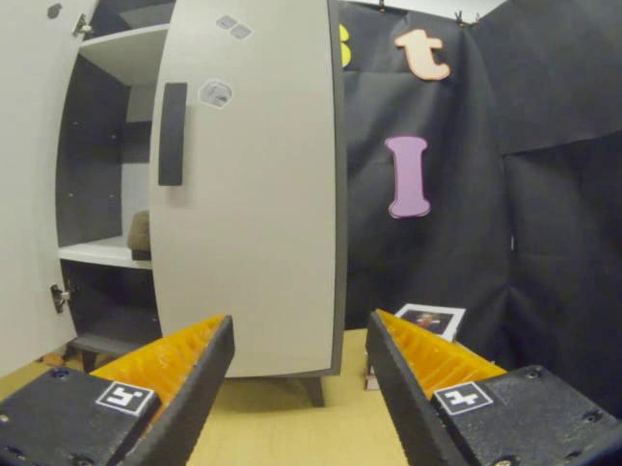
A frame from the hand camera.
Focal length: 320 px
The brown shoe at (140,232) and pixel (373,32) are 114.3 cm apart.
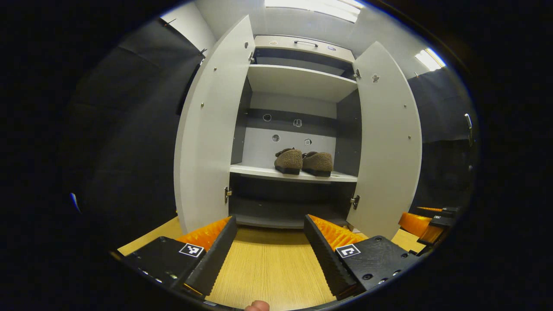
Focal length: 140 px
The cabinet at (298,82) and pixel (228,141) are 44.2 cm apart.
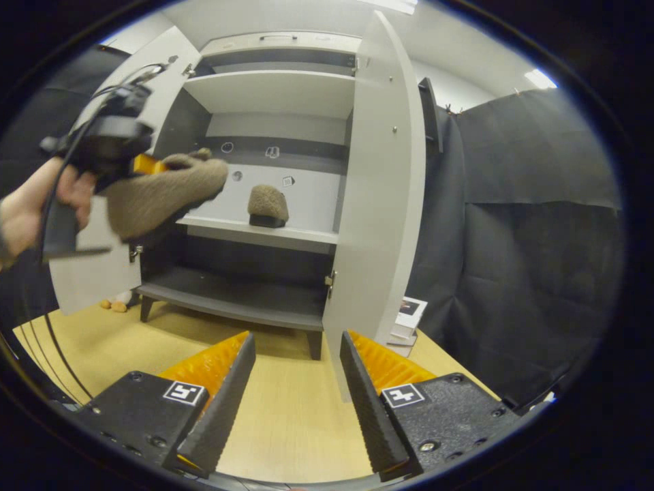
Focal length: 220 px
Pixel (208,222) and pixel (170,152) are 32.1 cm apart.
